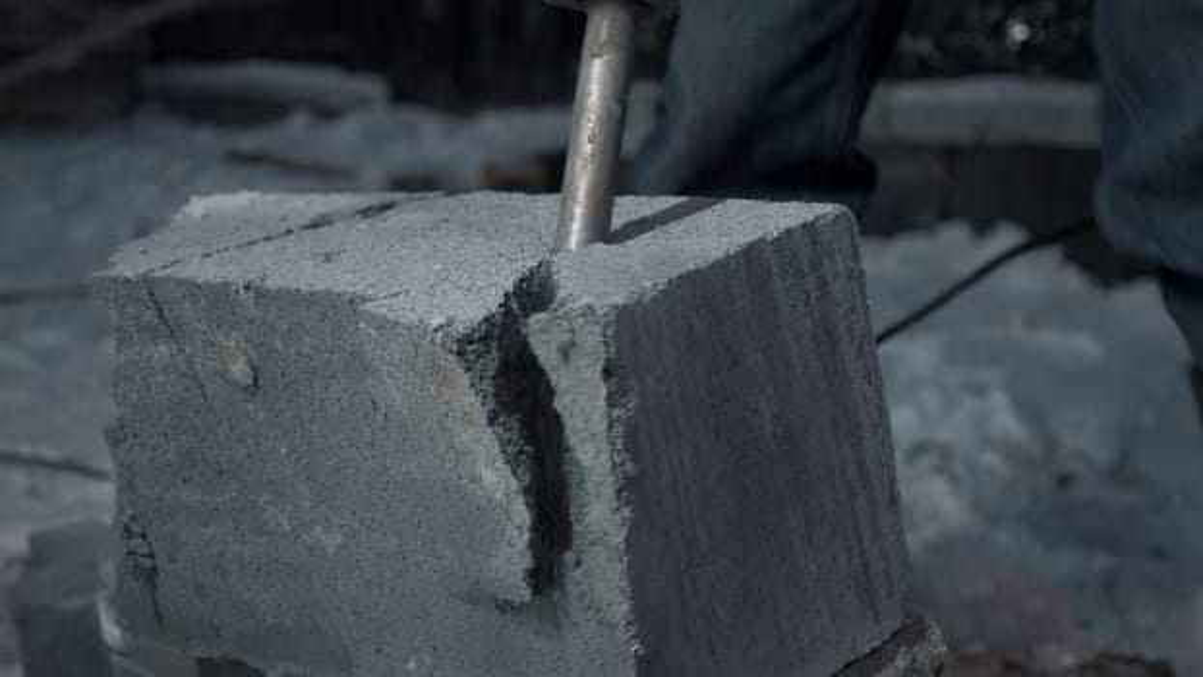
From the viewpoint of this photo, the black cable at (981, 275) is 2413 mm away.
